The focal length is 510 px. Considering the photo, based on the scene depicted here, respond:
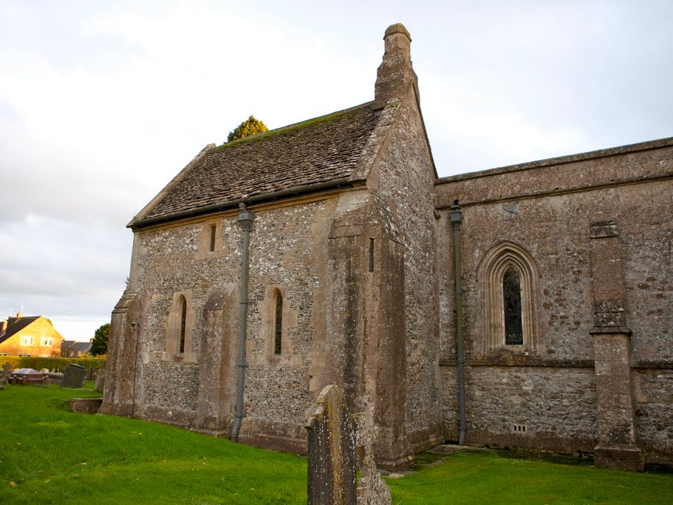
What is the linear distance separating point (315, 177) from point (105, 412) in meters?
10.8

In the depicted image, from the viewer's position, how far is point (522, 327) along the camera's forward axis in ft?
49.3

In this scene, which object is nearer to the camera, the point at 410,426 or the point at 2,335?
the point at 410,426

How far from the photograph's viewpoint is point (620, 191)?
14231mm

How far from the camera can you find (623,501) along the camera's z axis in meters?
9.12

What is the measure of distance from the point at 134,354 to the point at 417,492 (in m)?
11.4

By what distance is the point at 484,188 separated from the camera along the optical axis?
16206mm

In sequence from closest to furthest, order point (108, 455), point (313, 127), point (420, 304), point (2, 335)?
1. point (108, 455)
2. point (420, 304)
3. point (313, 127)
4. point (2, 335)

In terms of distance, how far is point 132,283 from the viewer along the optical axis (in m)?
18.4

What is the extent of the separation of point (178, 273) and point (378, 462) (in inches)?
362

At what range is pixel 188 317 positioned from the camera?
1637cm

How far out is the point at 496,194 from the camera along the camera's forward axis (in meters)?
16.0

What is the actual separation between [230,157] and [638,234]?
14.5m

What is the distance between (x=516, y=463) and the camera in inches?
490

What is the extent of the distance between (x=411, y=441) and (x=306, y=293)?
4.83 metres

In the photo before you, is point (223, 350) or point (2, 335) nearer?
point (223, 350)

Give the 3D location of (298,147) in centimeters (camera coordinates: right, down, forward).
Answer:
(-132, -360, 1751)

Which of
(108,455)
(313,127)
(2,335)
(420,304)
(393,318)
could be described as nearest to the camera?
(108,455)

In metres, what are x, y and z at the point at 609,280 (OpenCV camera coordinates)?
(7.21, 0.74, 13.37)

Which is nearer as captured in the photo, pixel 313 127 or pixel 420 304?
pixel 420 304

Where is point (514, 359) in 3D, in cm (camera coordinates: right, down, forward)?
(520, 313, 1484)

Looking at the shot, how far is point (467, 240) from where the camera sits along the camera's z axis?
16.3 m

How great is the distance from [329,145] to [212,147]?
28.4ft
